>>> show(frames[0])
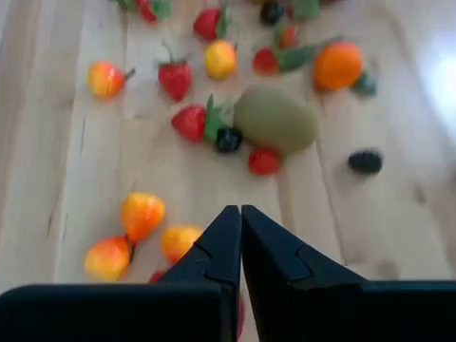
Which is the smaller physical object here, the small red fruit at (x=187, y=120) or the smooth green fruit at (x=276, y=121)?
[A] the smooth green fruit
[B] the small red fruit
[B] the small red fruit

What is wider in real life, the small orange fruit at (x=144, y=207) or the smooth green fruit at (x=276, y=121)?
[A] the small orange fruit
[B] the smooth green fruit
[B] the smooth green fruit

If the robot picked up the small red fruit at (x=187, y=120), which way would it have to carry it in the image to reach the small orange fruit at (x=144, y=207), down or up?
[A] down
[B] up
[A] down

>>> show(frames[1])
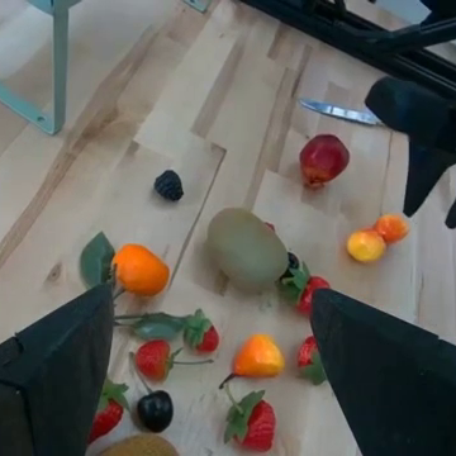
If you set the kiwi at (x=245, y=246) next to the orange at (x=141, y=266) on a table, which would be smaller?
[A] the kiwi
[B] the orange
[B] the orange

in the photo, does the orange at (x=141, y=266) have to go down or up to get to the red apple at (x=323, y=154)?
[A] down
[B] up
[B] up

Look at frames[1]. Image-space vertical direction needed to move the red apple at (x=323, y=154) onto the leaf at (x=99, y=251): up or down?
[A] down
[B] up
[A] down

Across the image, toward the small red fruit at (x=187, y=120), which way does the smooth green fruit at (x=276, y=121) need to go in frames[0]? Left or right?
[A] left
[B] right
[A] left

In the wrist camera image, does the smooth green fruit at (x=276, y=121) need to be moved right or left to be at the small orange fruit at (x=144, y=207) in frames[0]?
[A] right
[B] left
[B] left

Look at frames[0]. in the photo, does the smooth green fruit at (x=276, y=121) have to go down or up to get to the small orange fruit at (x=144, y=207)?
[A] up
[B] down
[B] down

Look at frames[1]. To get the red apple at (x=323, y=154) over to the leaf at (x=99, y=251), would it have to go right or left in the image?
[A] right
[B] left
[B] left

